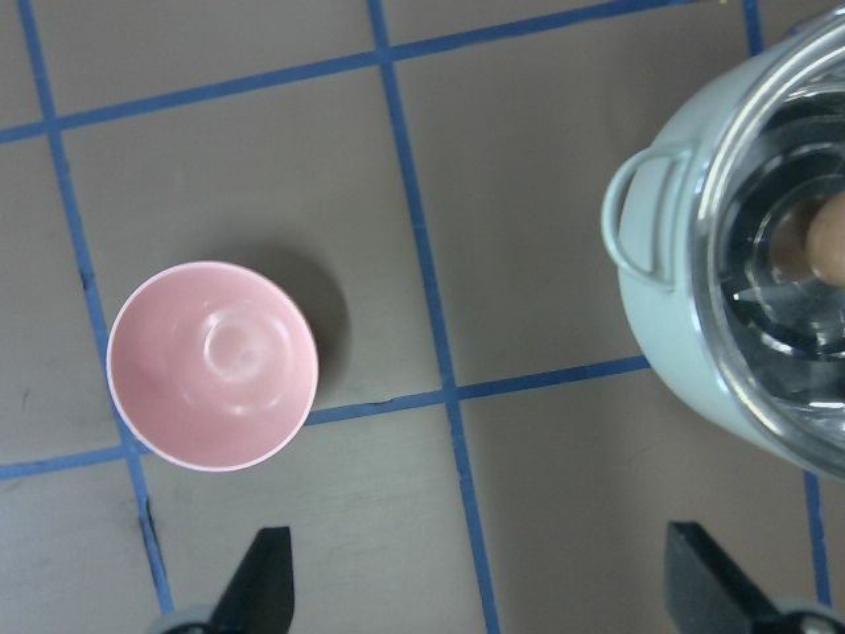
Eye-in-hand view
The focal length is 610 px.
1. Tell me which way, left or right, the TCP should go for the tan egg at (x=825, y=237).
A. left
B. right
B
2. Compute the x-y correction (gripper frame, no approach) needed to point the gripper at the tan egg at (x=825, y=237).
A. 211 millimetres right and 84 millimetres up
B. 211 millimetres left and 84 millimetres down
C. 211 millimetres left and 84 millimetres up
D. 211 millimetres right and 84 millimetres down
A
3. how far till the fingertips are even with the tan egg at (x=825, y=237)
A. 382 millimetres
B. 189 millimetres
B
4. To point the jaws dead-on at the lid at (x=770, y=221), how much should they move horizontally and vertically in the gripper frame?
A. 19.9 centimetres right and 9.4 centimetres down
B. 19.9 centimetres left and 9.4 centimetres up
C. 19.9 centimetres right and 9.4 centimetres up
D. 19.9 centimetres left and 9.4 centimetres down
C
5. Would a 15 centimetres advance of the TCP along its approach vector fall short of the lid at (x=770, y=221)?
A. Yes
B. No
A
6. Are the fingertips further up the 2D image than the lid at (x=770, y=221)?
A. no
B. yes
A
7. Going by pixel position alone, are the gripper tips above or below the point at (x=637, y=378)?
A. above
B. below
B
